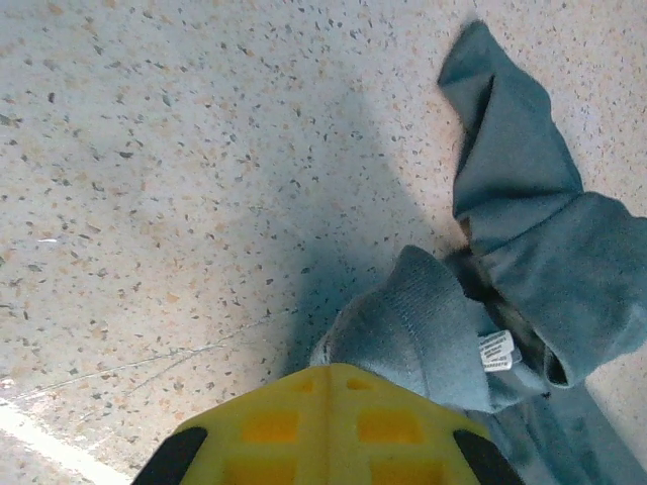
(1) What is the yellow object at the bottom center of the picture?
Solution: Part of a gripper
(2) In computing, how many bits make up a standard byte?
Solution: Eight bits
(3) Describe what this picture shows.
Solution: A yellow gripper reaches toward a crumpled blue-grey piece of fabric with a white tag, lying on a pale speckled surface.
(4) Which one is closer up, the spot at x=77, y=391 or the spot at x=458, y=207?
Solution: The spot at x=77, y=391.
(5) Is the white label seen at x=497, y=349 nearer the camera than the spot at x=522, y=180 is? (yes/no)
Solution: Yes.
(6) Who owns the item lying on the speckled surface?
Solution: The photo doesn't show who owns it, so I can't tell.
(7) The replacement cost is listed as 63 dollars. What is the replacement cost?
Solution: 63 dollars
